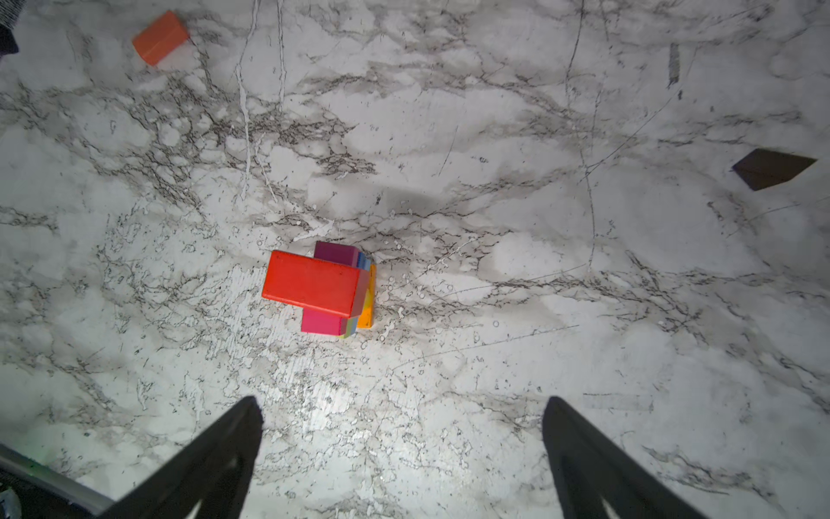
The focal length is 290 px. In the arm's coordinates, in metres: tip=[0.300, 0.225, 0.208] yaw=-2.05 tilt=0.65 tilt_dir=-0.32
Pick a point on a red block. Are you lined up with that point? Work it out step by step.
Red block: pixel (312, 283)
Spot straight below the gripper: (423, 340)
Gap right in the image ≈ -0.063 m
Gap up in the image ≈ 0.045 m
Image right, in the arm's axes = (cos(yaw), sin(yaw)) = (cos(-2.05), sin(-2.05)) = (-0.461, -0.887)
Image up, in the arm's axes = (-sin(yaw), cos(yaw)) = (0.887, -0.461)
Move = gap right × image right + gap up × image up = -0.063 × (-0.461, -0.887) + 0.045 × (0.887, -0.461) = (0.069, 0.035) m
New position = tip + move = (0.300, 0.225) + (0.069, 0.035) = (0.369, 0.260) m
Distance to move = √(0.069² + 0.035²) = 0.077 m
Lined up (within 0.02 m)? 0.077 ≥ 0.02, so no
